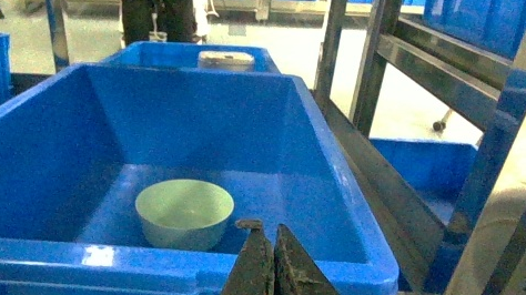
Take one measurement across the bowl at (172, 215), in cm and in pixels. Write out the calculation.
Physical span ≈ 11.2 cm
Edge pixels: (139, 215), (229, 215)
Apparent span = 229 - 139 = 90 px
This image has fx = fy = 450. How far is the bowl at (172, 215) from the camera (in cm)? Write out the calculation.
Depth = focal length × physical span / apparent span = 450 × 11.2 / 90 = 56.0 cm
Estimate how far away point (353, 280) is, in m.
0.248
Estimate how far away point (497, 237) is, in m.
0.414
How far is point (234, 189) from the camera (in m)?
0.691
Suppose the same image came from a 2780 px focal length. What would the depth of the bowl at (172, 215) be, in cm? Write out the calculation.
Depth = focal length × physical span / apparent span = 2780 × 11.2 / 90 = 346.0 cm
